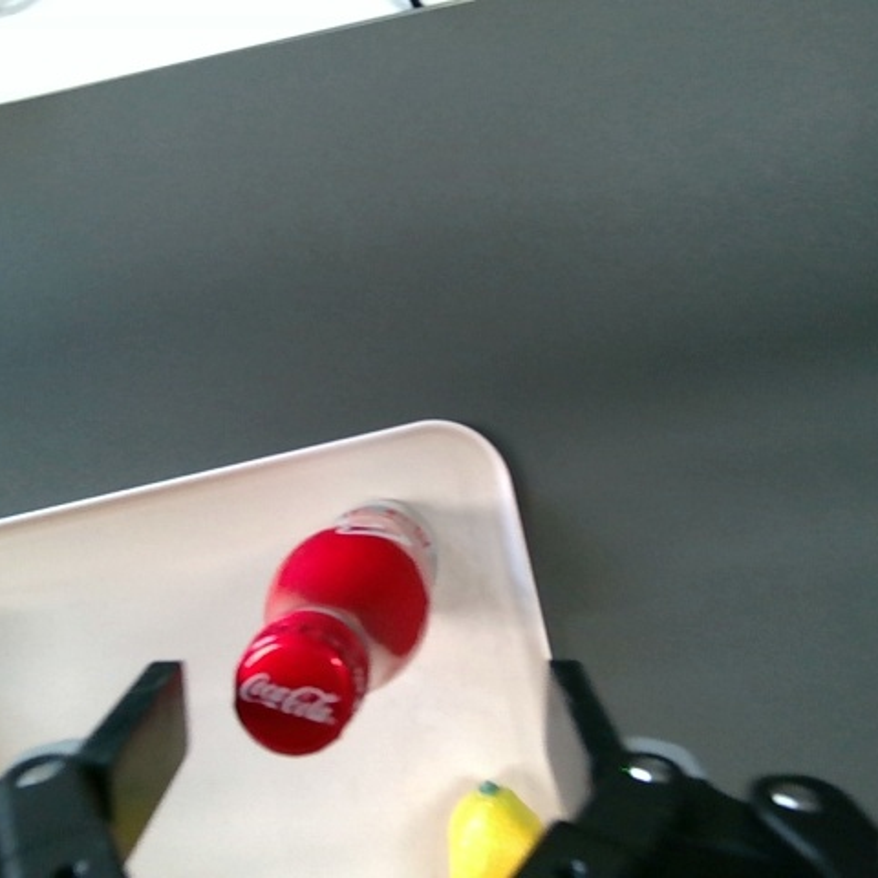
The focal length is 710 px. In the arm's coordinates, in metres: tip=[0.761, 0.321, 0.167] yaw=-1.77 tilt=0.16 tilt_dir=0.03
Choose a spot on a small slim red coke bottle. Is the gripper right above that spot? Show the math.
Small slim red coke bottle: pixel (337, 633)
Where the gripper would land: (357, 682)
Offset right in the image ≈ -0.004 m
Offset up in the image ≈ 0.010 m
Image right, in the arm's axes = (cos(yaw), sin(yaw)) = (cos(-1.77), sin(-1.77)) = (-0.198, -0.980)
Image up, in the arm's axes = (-sin(yaw), cos(yaw)) = (0.980, -0.198)
Move = offset right × image right + offset up × image up = -0.004 × (-0.198, -0.980) + 0.010 × (0.980, -0.198) = (0.011, 0.002) m
Goal = tip + move = (0.761, 0.321) + (0.011, 0.002) = (0.772, 0.323) m
Length of the move = √(0.011² + 0.002²) = 0.011 m
Lined up (within 0.02 m)? 0.011 < 0.02, so yes
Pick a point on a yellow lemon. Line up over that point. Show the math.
Yellow lemon: pixel (491, 835)
Where the gripper would land: (357, 682)
Offset right in the image ≈ 0.039 m
Offset up in the image ≈ -0.105 m
Image right, in the arm's axes = (cos(yaw), sin(yaw)) = (cos(-1.77), sin(-1.77)) = (-0.198, -0.980)
Image up, in the arm's axes = (-sin(yaw), cos(yaw)) = (0.980, -0.198)
Move = offset right × image right + offset up × image up = 0.039 × (-0.198, -0.980) + (-0.105) × (0.980, -0.198) = (-0.111, -0.017) m
Goal = tip + move = (0.761, 0.321) + (-0.111, -0.017) = (0.650, 0.304) m
Length of the move = √((-0.111)² + (-0.017)²) = 0.112 m
Lined up before moving (within 0.02 m)? 0.112 ≥ 0.02, so no
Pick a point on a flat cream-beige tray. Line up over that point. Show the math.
Flat cream-beige tray: pixel (83, 569)
Where the gripper would land: (357, 682)
Offset right in the image ≈ -0.150 m
Offset up in the image ≈ -0.001 m
Image right, in the arm's axes = (cos(yaw), sin(yaw)) = (cos(-1.77), sin(-1.77)) = (-0.198, -0.980)
Image up, in the arm's axes = (-sin(yaw), cos(yaw)) = (0.980, -0.198)
Move = offset right × image right + offset up × image up = -0.150 × (-0.198, -0.980) + (-0.001) × (0.980, -0.198) = (0.029, 0.147) m
Goal = tip + move = (0.761, 0.321) + (0.029, 0.147) = (0.790, 0.468) m
Length of the move = √(0.029² + 0.147²) = 0.150 m
Lined up before moving (within 0.02 m)? 0.150 ≥ 0.02, so no
